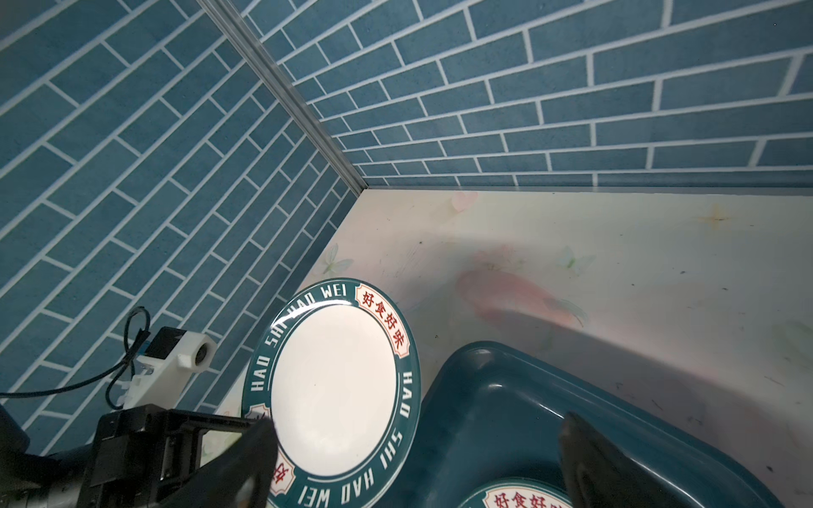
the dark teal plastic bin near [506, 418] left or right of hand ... Right.
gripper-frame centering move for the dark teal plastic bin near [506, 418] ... 104 mm to the right; 193 mm down.
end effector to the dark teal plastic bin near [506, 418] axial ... 147 mm.
